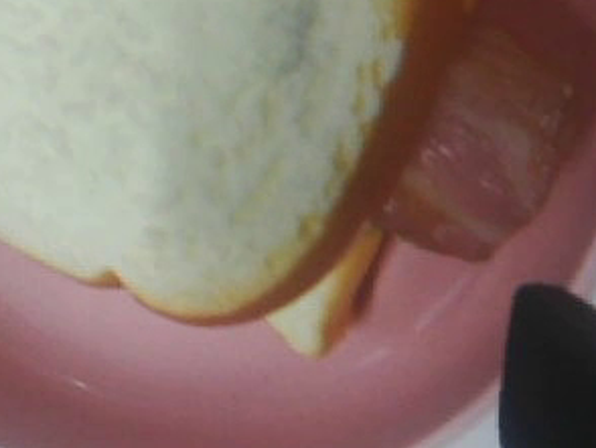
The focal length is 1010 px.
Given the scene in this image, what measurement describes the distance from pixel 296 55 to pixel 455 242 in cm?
4.9

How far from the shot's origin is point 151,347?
23.4 cm

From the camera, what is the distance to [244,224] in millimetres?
163

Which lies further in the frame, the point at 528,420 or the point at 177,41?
the point at 177,41

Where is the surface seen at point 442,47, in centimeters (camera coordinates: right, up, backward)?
(2.3, 2.8, -16.2)

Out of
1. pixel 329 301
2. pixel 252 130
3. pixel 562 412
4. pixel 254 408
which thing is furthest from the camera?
pixel 254 408

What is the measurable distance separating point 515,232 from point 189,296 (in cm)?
5.6

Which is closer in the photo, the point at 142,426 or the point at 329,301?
the point at 329,301

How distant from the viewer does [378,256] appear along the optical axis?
212 mm

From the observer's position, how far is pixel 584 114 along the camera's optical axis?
0.586 feet

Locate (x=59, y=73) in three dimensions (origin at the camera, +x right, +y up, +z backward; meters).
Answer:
(-0.040, 0.025, -0.167)

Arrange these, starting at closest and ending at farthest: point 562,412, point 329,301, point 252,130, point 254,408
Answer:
point 562,412 → point 252,130 → point 329,301 → point 254,408

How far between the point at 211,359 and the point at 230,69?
92mm

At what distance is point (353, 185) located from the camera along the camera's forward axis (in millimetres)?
159

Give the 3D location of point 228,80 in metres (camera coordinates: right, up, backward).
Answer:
(-0.011, 0.022, -0.157)

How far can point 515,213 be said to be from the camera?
17.6 cm

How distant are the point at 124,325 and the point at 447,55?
4.26 inches

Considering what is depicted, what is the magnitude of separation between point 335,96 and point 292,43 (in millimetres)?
10

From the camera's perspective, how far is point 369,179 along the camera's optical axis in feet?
0.53

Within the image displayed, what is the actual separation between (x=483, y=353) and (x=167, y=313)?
0.195 feet

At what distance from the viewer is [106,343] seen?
0.780 feet

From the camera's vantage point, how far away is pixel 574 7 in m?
0.18
